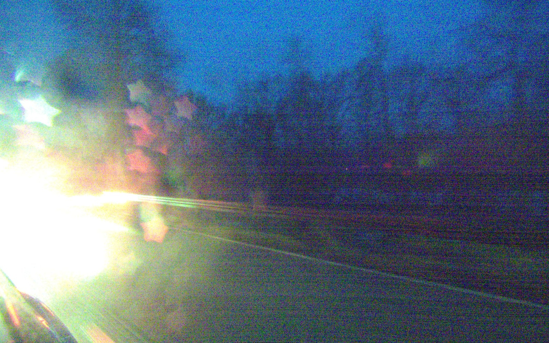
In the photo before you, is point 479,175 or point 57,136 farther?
point 57,136

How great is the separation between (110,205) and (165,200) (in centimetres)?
344

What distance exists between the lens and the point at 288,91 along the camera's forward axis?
1734 millimetres

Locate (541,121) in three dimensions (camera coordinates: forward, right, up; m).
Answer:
(24.59, 23.38, 4.14)

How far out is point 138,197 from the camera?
7497mm

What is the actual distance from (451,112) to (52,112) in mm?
43480

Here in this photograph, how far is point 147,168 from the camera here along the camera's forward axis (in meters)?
64.7

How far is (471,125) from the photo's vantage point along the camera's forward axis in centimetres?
2421

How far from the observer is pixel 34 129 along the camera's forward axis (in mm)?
33117

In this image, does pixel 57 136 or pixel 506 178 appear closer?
pixel 506 178

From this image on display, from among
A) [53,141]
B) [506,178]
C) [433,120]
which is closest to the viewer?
[506,178]

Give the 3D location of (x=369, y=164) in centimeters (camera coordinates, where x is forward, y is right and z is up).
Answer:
(5232, 1819, 101)

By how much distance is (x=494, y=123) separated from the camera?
2452cm

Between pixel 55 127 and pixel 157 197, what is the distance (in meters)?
32.7

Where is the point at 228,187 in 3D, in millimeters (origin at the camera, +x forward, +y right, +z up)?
(42876, -6239, -2403)

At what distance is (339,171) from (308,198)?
20.0 meters

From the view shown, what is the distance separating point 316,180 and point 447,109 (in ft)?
53.9

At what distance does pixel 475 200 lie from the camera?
22.9 m

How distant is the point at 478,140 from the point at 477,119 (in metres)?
5.19

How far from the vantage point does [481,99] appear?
77.9 ft

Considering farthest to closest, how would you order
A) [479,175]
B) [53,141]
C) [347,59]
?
1. [53,141]
2. [479,175]
3. [347,59]

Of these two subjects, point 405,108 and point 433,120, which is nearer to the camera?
point 433,120

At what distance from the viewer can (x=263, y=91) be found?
196 centimetres
